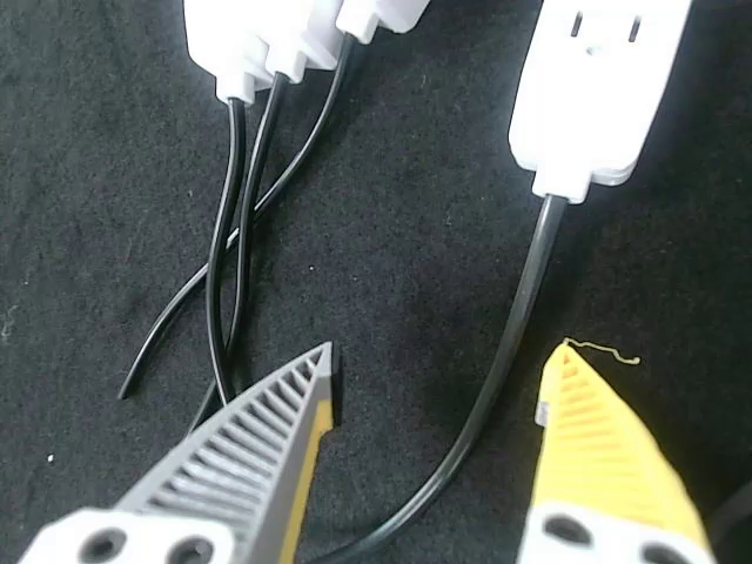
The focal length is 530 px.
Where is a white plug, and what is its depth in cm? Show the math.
Position in the image: (599, 64)
Edges: (523, 70), (655, 110)
Apparent size = √((655 − 523)² + (110 − 70)²) = 138 px
Physical size ≈ 3.0 cm
Distance = focal length × physical size ÷ apparent size = 530 × 3.0 ÷ 138 = 11.5 cm
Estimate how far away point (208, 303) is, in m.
0.165
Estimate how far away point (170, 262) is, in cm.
17.9
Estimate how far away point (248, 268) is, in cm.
16.5
